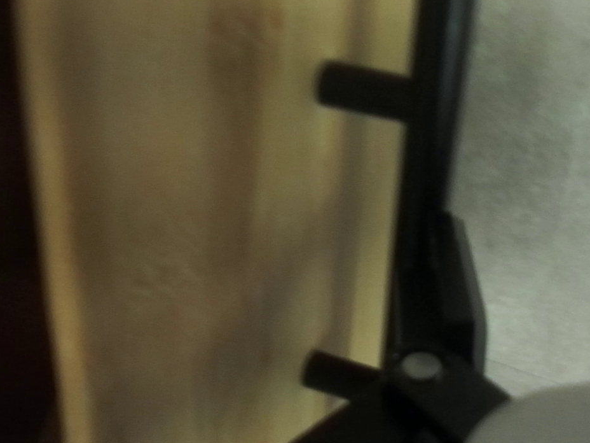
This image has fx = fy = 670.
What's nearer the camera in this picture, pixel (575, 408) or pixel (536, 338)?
pixel (575, 408)
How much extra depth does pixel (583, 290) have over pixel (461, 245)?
8.7 cm
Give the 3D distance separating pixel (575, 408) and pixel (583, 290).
15.7 cm
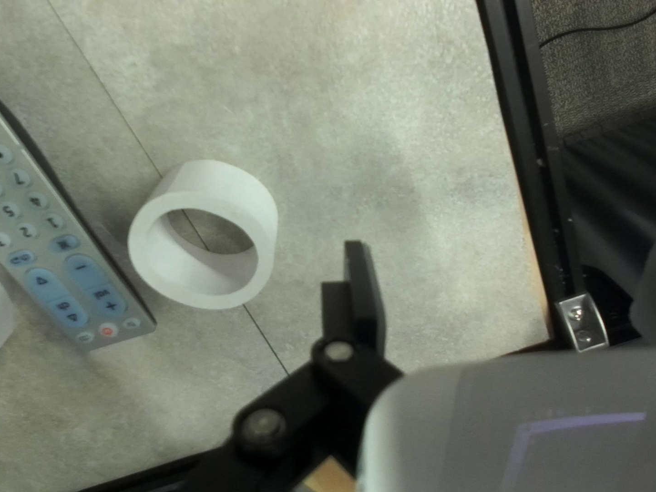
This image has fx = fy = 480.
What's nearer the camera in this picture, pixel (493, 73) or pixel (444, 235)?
pixel (493, 73)
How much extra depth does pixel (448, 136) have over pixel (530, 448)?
17.3 cm
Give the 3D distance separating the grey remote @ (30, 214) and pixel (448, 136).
20.2 cm
